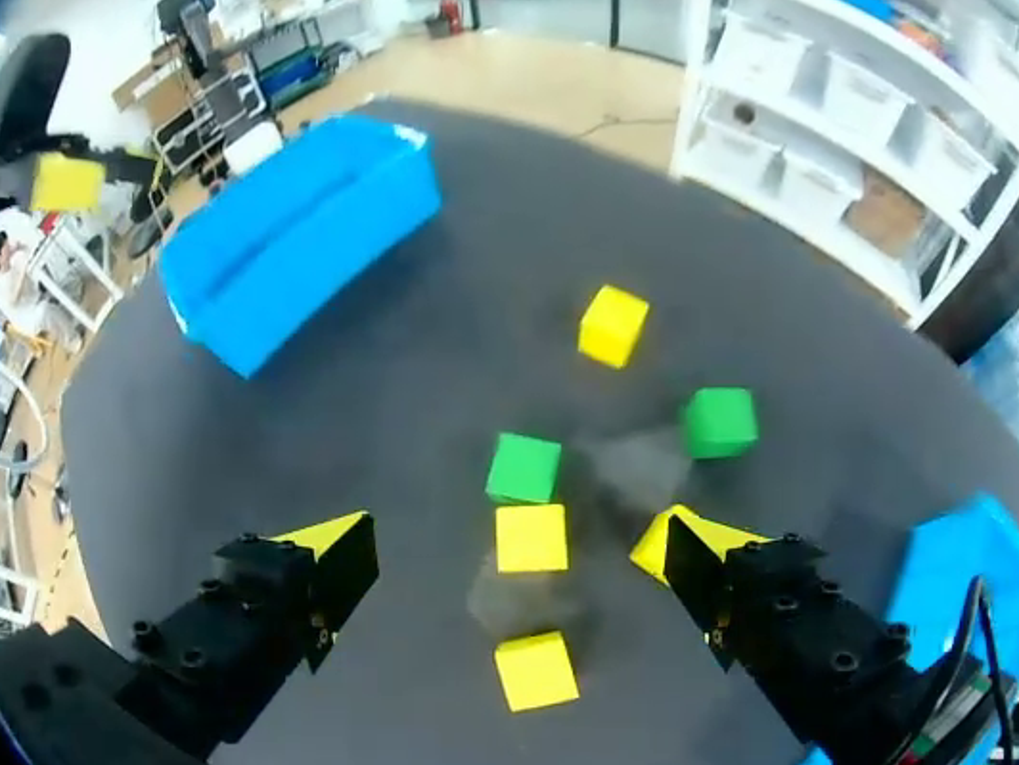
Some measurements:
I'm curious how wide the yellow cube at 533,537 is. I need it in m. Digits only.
0.031

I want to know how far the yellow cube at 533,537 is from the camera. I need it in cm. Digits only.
16.7

